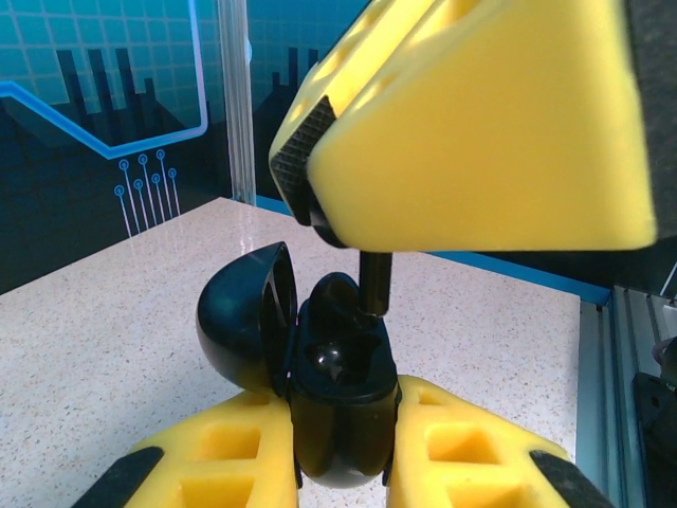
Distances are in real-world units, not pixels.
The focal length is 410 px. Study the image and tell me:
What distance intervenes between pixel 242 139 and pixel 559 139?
878 mm

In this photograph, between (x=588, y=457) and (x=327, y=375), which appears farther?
(x=588, y=457)

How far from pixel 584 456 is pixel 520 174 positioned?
446 mm

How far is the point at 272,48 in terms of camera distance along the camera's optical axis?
76.5 cm

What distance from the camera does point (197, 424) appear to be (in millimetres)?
66

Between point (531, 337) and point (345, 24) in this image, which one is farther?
point (345, 24)

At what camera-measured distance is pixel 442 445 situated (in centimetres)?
6.7

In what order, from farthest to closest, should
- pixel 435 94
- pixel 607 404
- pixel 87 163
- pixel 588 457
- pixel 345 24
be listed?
pixel 345 24 > pixel 87 163 > pixel 607 404 > pixel 588 457 > pixel 435 94

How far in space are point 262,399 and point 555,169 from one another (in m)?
0.06

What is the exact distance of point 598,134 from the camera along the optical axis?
0.04 meters

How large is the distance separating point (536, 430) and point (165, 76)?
0.74 metres

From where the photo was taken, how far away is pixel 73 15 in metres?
0.55

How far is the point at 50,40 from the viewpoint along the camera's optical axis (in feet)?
1.76

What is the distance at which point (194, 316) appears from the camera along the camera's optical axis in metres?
0.53

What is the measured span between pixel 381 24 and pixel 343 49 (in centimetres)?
1.2

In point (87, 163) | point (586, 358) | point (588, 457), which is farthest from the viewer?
point (87, 163)

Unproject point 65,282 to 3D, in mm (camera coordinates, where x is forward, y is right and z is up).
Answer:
(588, -394, -41)

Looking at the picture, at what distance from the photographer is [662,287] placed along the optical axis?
0.61m

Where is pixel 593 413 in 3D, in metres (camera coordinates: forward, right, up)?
(0.435, 0.273, -0.170)

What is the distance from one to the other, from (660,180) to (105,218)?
2.451 ft

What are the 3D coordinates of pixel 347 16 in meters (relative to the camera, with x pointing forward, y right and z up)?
(0.675, 0.015, 0.391)

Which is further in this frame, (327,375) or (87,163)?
(87,163)

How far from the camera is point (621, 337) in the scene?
0.53 metres
